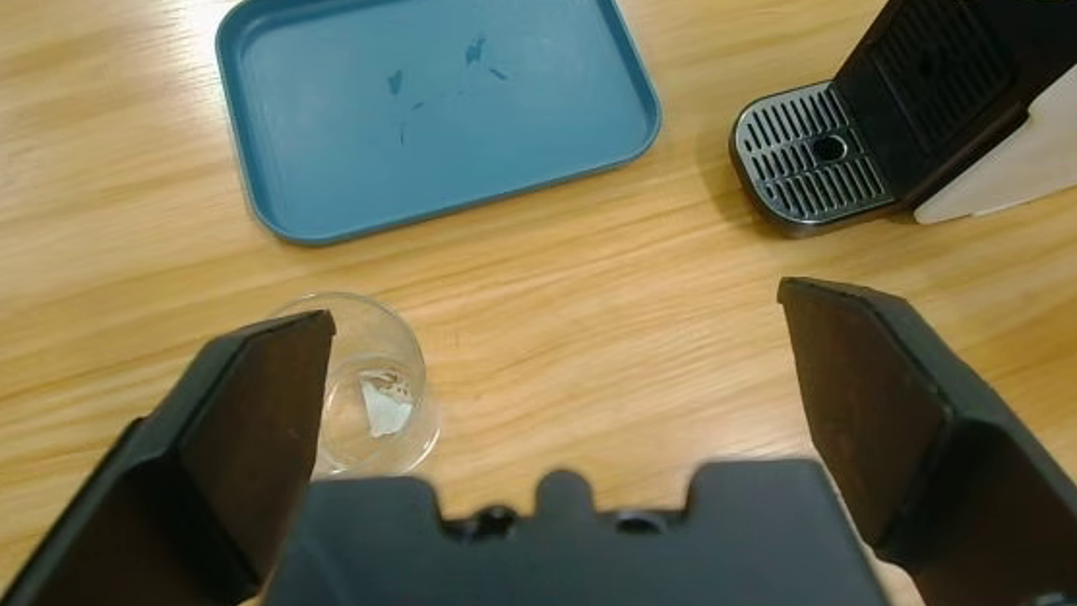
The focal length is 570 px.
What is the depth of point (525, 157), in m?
0.337
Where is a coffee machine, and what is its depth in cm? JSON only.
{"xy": [1060, 64], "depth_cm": 21.6}
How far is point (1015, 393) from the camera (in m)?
0.318
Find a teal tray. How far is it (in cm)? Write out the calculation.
Position in the image: (436, 80)
Endpoints: (235, 133), (630, 38)
Size in the image = √((630 - 235)² + (133 - 38)²) = 406 px
True size ≈ 24.1 cm
Depth = focal length × true size / size in the image = 570 × 24.1 / 406 = 33.8 cm
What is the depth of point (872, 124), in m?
0.318
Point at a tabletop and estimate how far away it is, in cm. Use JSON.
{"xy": [70, 182], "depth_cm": 31.8}
